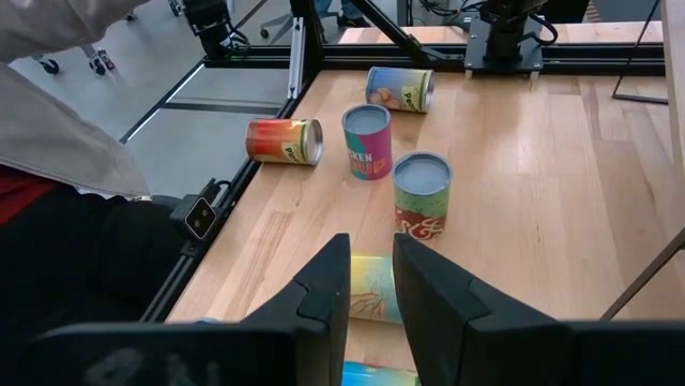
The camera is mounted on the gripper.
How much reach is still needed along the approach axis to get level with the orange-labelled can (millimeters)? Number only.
395
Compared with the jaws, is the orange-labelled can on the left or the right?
left
